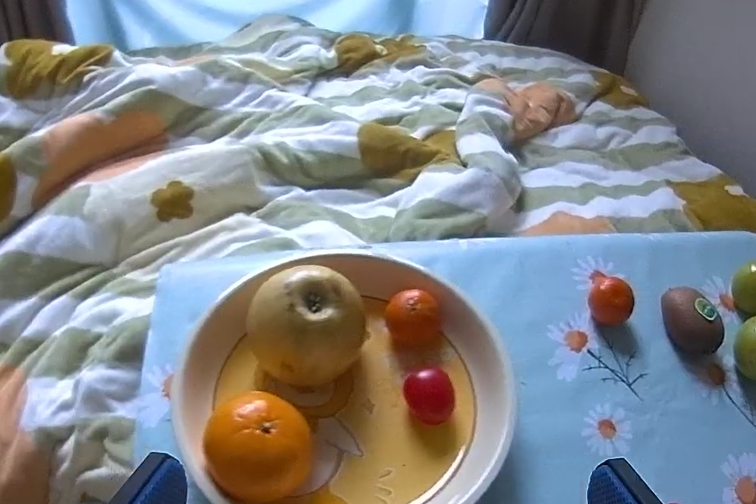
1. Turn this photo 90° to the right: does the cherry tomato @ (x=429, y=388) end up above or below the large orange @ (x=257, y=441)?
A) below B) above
A) below
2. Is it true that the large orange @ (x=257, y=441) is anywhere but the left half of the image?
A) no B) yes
A) no
